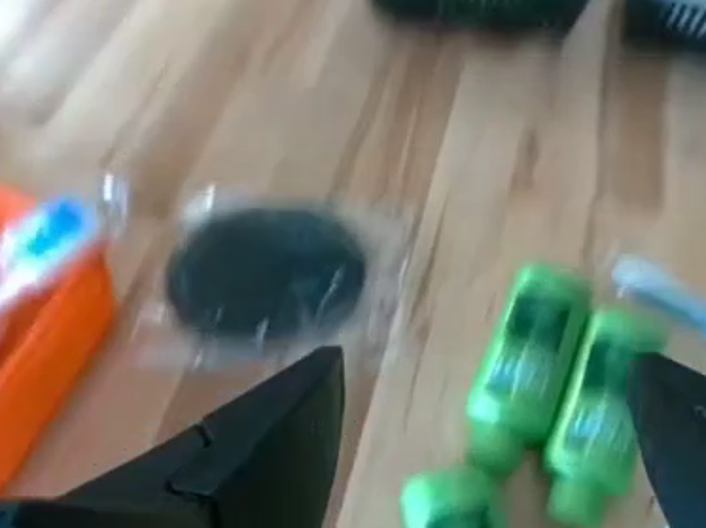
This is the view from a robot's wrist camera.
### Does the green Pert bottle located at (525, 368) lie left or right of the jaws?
I'm going with right.

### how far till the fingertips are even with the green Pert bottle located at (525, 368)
The green Pert bottle located at (525, 368) is 5.8 in ahead.

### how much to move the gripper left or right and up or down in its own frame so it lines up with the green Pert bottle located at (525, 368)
In the gripper's frame, pointing the fingers straight at the green Pert bottle located at (525, 368) calls for a shift of 1.2 in right and 2.9 in down.

